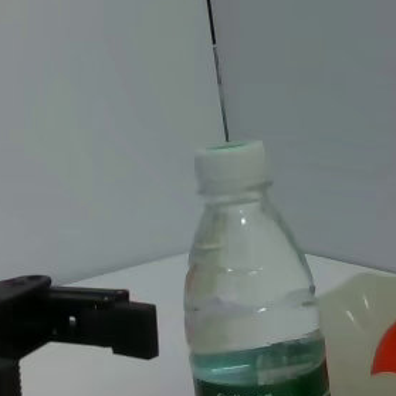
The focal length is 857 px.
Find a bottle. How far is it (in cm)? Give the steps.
Location: (251, 335)
Endpoints: (185, 306), (314, 291)
Apparent size = √((314 − 185)² + (306 − 291)²) = 130 px
Physical size ≈ 5.7 cm
Distance = focal length × physical size ÷ apparent size = 857 × 5.7 ÷ 130 = 37.6 cm
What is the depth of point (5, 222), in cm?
88.2
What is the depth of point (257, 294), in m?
0.36
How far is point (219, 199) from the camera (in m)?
0.37
